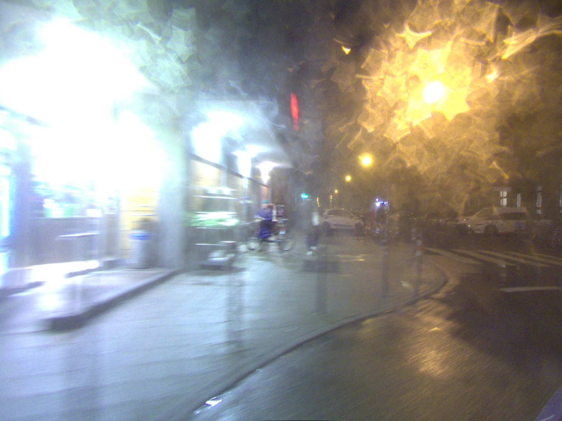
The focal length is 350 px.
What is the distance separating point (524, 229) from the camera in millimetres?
17015

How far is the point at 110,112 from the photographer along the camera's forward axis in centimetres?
650

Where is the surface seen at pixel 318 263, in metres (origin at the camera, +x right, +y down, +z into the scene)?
(0.95, 1.27, 8.70)

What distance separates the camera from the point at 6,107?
4493 millimetres

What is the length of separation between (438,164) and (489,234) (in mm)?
31438

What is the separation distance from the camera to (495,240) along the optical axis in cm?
1830

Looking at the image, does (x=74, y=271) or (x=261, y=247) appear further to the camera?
(x=261, y=247)

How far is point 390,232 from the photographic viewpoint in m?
18.0

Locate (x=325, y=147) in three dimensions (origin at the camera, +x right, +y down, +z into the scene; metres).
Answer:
(4.14, -5.65, 32.05)

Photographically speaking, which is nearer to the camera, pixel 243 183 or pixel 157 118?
pixel 157 118

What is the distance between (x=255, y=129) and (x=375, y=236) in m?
10.4

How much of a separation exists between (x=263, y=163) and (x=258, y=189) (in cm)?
180

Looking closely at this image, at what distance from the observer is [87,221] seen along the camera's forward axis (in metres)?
6.17

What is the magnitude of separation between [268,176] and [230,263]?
11.0m

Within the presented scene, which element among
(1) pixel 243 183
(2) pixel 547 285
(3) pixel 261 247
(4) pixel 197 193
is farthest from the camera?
(2) pixel 547 285

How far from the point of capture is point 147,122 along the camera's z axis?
23.1ft

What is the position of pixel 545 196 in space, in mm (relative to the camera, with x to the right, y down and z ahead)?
(20028, -999, 25423)

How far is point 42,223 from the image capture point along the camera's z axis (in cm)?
693

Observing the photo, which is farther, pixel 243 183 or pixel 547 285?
pixel 547 285

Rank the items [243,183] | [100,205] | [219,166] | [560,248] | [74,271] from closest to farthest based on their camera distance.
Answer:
1. [74,271]
2. [100,205]
3. [219,166]
4. [243,183]
5. [560,248]

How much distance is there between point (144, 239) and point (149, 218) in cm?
58

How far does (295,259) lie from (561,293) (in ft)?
78.3

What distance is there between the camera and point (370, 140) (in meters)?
78.1
